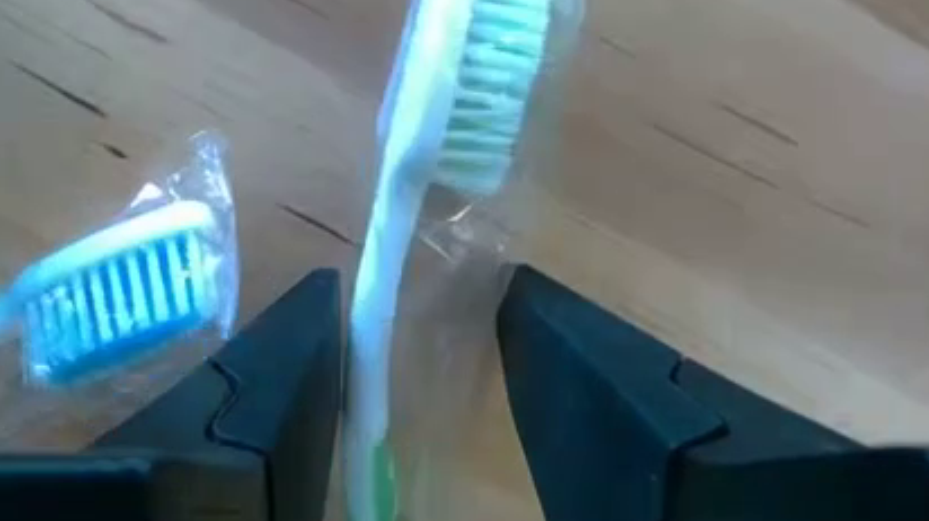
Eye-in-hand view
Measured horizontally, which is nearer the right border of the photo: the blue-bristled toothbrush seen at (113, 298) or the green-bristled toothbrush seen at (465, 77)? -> the green-bristled toothbrush
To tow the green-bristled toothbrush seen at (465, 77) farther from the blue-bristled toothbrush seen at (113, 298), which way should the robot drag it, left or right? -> right
